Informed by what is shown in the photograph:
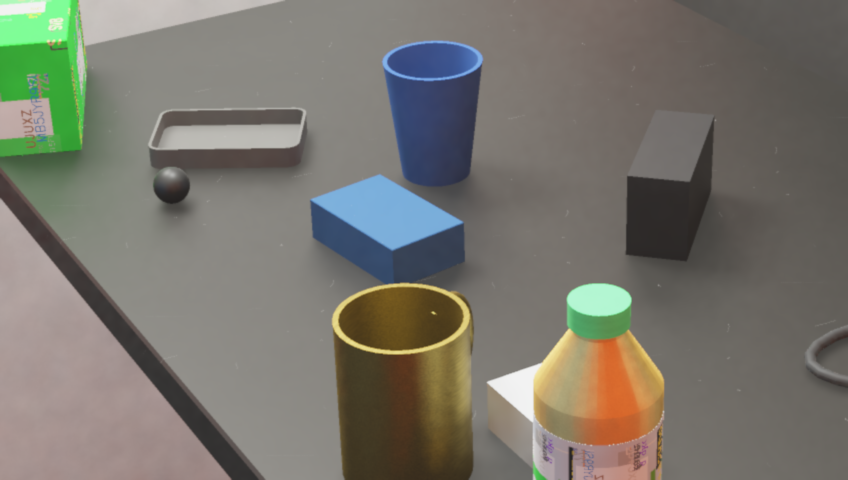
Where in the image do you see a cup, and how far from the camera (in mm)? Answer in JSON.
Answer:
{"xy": [434, 109], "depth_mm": 1309}

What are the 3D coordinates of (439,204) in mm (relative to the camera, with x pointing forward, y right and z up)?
(1321, 11, 25)

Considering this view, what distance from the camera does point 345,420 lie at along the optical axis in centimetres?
101.0

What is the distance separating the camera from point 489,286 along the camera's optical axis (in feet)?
3.996

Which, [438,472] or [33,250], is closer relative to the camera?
[438,472]

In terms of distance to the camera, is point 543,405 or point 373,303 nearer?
point 543,405

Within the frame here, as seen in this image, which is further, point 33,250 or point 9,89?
point 33,250

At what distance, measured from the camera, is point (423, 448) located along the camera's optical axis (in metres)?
0.998

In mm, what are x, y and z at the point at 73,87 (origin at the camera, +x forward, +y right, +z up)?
(1398, -258, 112)

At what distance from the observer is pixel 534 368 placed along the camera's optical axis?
1072 millimetres

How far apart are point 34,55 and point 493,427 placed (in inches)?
19.97

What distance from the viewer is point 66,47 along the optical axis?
137.9 cm

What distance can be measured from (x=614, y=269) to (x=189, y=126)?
38.3 cm

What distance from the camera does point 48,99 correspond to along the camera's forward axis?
54.96 inches

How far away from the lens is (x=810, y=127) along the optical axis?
141.1 cm

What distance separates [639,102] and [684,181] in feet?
0.849

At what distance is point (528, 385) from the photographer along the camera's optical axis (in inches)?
41.61

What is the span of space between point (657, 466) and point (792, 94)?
0.609m
